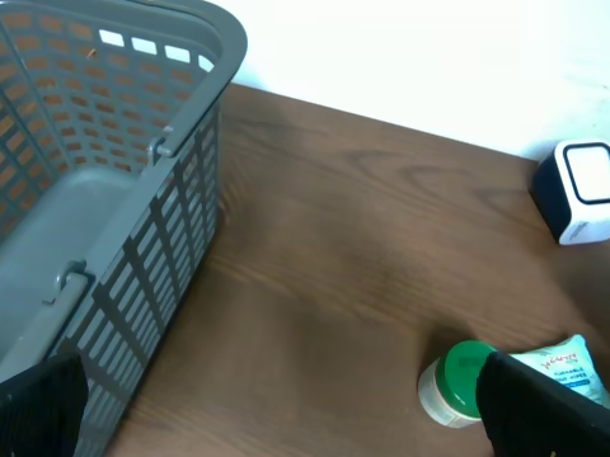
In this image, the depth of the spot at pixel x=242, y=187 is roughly 59.3 centimeters.
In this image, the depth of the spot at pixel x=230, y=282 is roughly 50.9 centimeters.
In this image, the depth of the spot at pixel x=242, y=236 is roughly 54.7 centimeters.
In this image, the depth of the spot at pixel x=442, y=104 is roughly 63.9 centimeters.
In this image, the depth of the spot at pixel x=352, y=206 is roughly 59.0 centimeters.
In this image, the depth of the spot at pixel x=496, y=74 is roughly 57.8 centimeters.
